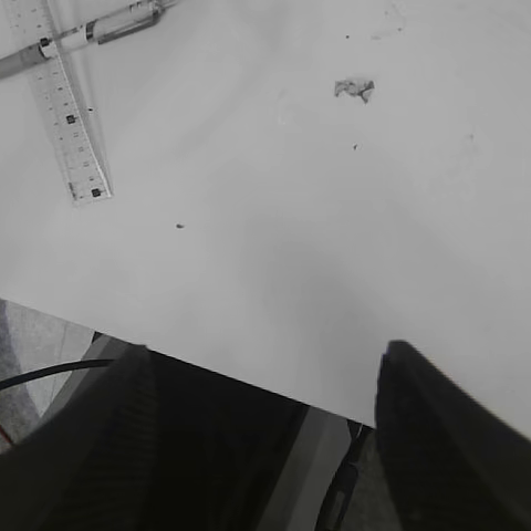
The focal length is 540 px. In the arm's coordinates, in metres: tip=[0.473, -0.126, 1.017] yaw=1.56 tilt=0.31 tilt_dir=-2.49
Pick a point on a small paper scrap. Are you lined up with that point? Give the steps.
Small paper scrap: pixel (355, 87)
Going straight down, the gripper lands at: (326, 219)
Error right in the picture ≈ 0.016 m
Error up in the picture ≈ 0.080 m
Picture right, in the arm's axes = (cos(yaw), sin(yaw)) = (cos(1.56), sin(1.56)) = (0.011, 1.000)
Picture up, in the arm's axes = (-sin(yaw), cos(yaw)) = (-1.000, 0.011)
Move = error right * picture right + error up * picture up = 0.016 * (0.011, 1.000) + 0.080 * (-1.000, 0.011) = (-0.080, 0.017) m
Goal = tip + move = (0.473, -0.126) + (-0.080, 0.017) = (0.393, -0.109) m
Length of the move = sqrt((-0.080)^2 + 0.017^2) = 0.082 m
Lined up (within 0.02 m)? 0.082 >= 0.02, so no
